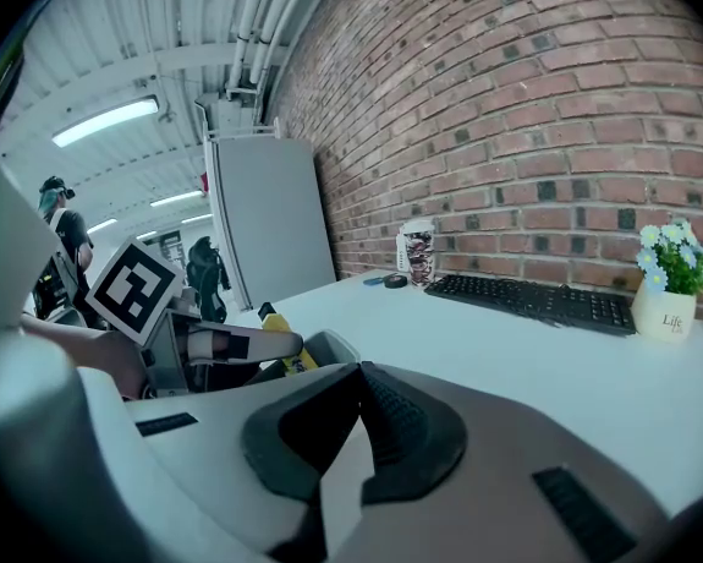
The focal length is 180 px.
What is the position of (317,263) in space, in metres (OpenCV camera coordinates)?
(-0.185, -0.095, 0.988)

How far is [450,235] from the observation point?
18.95 inches

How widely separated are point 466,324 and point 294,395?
0.32m

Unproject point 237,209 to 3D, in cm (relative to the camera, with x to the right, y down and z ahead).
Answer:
(-51.5, -31.5, 73.0)

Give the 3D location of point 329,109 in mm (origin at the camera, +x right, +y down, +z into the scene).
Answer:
(-124, -871, 726)

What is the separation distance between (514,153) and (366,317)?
503 millimetres

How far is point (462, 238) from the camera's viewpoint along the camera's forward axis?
1.484ft

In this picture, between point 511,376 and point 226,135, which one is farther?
point 226,135

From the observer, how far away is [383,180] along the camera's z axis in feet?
2.04

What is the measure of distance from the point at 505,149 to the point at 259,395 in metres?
0.55

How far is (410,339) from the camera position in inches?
11.70

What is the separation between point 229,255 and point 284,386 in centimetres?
85.5

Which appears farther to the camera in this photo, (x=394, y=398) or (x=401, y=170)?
(x=401, y=170)

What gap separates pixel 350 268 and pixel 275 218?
46.9 centimetres

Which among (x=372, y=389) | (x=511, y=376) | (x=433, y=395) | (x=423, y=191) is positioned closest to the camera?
(x=433, y=395)

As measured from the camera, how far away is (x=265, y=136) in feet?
3.92

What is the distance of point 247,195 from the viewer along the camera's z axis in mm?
742

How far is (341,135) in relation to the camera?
721 mm

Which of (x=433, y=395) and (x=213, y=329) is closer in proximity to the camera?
(x=433, y=395)

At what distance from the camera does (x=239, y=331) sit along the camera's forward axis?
0.14 m

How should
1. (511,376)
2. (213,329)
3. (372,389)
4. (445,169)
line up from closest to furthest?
(372,389) → (213,329) → (511,376) → (445,169)

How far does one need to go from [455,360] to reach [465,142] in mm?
496

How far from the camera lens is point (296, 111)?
1.01 metres
